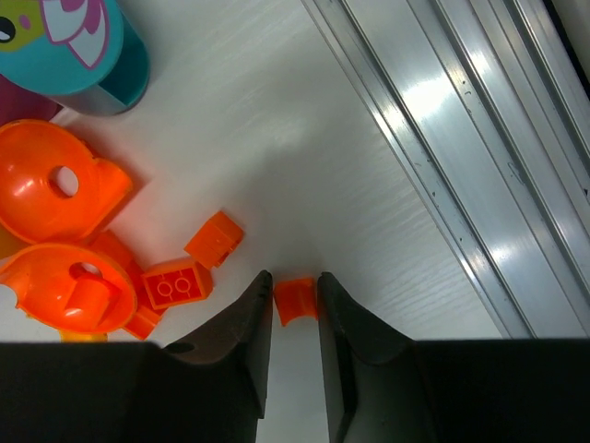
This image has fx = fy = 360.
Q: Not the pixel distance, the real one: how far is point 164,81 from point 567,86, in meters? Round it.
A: 0.16
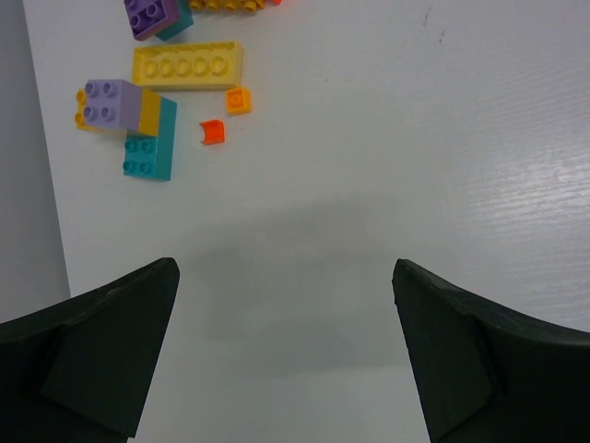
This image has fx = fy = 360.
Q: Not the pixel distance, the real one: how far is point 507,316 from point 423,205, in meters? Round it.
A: 0.15
